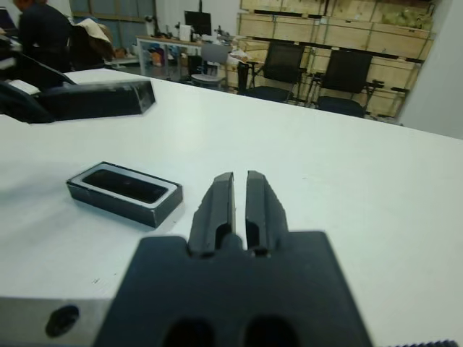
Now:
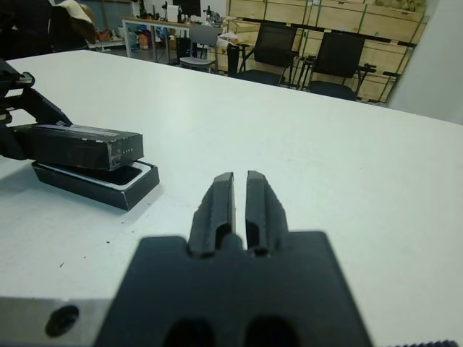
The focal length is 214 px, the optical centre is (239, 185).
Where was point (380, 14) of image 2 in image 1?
[387, 32]
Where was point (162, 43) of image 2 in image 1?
[174, 60]
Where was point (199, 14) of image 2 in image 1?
[210, 33]
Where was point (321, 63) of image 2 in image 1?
[329, 80]
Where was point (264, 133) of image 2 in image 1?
[278, 152]
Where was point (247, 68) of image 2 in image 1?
[256, 84]
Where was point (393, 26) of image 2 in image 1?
[401, 43]
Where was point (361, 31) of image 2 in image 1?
[368, 48]
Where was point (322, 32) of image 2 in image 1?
[329, 50]
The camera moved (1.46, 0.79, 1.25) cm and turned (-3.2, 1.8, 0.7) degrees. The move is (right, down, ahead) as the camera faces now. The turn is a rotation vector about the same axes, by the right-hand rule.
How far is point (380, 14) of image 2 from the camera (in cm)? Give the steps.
Match in image 1: (387, 32)
Lens distortion: small
Without the rotation = (387, 32) rotated by (3.2, -1.8, -0.7) degrees = (381, 15)
Shift in x = 381 - 380 = 1 px, too small to triangulate
Depth by eye ≈ 221.7 cm
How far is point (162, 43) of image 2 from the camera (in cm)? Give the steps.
Match in image 1: (174, 60)
Lens distortion: small
Without the rotation = (174, 60) rotated by (3.2, -1.8, -0.7) degrees = (162, 43)
Shift in x = 162 - 162 = 0 px, too small to triangulate
Depth by eye ≈ 438.9 cm
